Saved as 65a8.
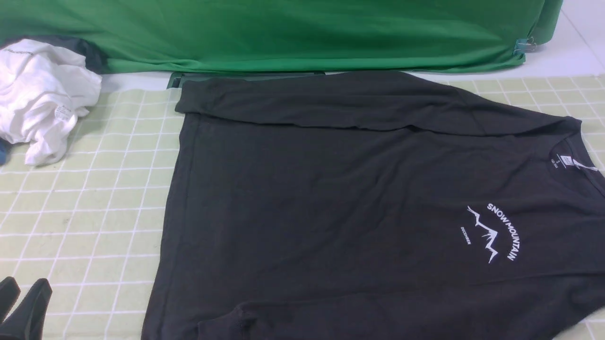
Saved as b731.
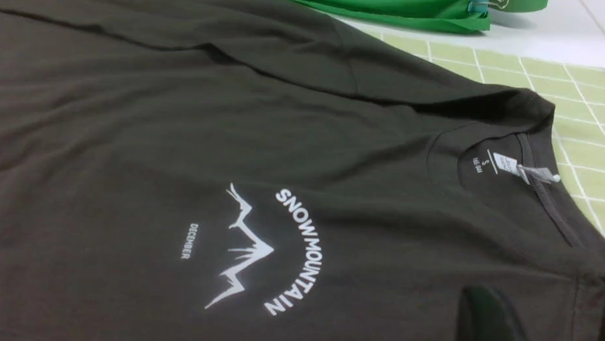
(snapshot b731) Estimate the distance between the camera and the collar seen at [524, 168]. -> From the lens, the collar seen at [524, 168] is about 42.0 centimetres away.
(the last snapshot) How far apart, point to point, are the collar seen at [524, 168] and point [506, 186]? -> Measured in 3D, the distance from the collar seen at [524, 168] to point [506, 186] is 2.8 centimetres.
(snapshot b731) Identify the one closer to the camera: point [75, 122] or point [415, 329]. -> Between point [75, 122] and point [415, 329], the one closer to the camera is point [415, 329].
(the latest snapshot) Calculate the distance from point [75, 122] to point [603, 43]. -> The vector from point [75, 122] to point [603, 43] has a length of 58.8 centimetres.
